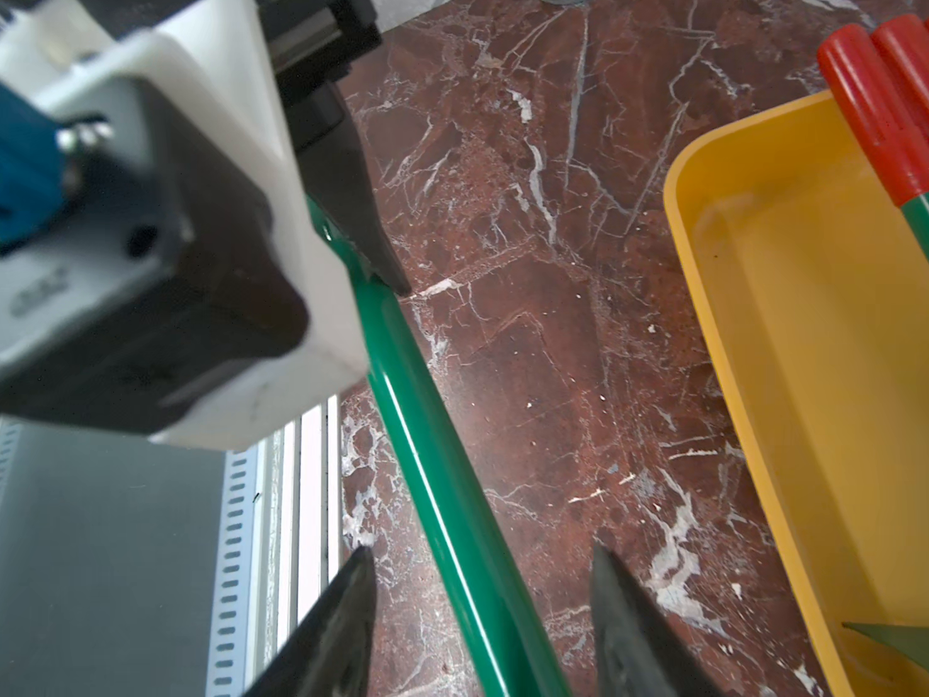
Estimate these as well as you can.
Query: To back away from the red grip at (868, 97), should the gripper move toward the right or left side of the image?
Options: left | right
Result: left
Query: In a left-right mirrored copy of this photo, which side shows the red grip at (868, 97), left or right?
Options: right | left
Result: left
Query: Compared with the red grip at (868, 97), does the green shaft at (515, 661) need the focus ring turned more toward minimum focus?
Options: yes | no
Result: yes
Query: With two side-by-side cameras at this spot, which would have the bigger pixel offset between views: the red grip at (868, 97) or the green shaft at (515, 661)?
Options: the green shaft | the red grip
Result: the green shaft
